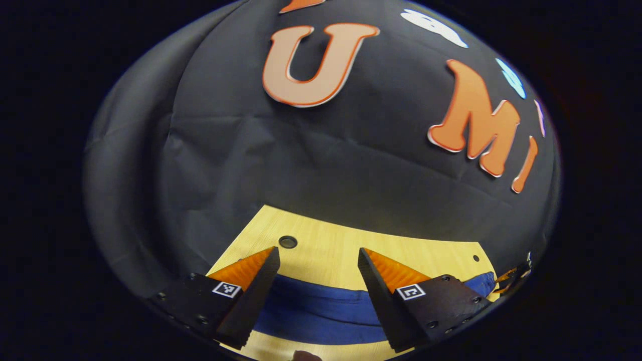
Guess how far the table seen at (341, 245) is from the lens. In millimetres, please. 482
whether the point at (377, 251) is farther from the viewer than the point at (396, 99) yes
Is it the point at (245, 208) or the point at (277, 130) that's farther from the camera? point at (245, 208)
